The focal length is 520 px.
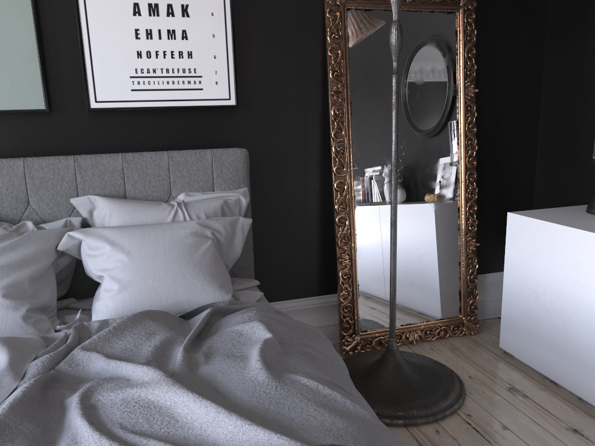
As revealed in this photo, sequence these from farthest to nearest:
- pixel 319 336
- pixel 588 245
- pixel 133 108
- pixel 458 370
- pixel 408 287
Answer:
pixel 408 287
pixel 458 370
pixel 133 108
pixel 588 245
pixel 319 336

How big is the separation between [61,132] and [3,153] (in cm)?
30

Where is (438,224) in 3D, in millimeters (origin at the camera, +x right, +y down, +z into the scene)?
(902, -57, 3298)

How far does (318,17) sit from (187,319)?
1.87m

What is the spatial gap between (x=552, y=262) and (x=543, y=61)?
61.3 inches

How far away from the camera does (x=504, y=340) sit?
3099mm

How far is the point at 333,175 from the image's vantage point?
305cm

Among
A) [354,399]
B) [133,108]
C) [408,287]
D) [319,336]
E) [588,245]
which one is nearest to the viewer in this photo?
[354,399]

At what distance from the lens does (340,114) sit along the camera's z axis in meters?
3.00

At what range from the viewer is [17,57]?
2.52m

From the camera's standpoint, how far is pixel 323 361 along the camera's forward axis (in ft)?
6.03

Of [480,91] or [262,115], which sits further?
[480,91]

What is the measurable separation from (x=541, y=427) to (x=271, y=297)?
1620 mm

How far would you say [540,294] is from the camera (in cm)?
278

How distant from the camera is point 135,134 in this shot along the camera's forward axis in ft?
9.17

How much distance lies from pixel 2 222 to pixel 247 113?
1.38 metres

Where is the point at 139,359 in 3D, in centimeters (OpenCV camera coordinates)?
(-52, 42, 171)

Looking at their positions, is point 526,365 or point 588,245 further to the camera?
point 526,365

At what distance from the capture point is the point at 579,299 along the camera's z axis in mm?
2526

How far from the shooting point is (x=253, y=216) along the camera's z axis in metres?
3.08

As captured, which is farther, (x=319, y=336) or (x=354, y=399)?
(x=319, y=336)

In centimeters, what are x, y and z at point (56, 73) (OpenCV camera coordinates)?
(-123, -82, 263)

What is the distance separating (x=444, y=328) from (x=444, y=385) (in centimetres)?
74
